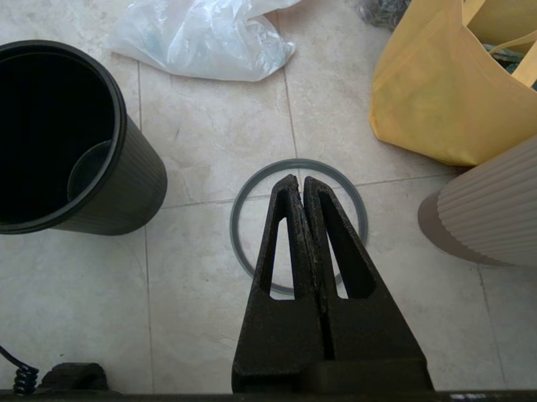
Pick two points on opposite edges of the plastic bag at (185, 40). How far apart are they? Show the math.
True size ≈ 34.8 cm
Opposite edges: (108, 40), (283, 40)
Size in the image = 283 - 108 = 175 px
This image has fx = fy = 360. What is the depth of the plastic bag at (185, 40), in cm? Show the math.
Depth = focal length · true size / size in the image = 360 · 34.8 / 175 = 71.6 cm
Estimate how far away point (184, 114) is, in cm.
72.7
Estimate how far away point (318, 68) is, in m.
0.741
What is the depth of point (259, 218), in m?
0.683
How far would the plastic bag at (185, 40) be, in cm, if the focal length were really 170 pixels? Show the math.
Depth = focal length · true size / size in the image = 170 · 34.8 / 175 = 33.8 cm
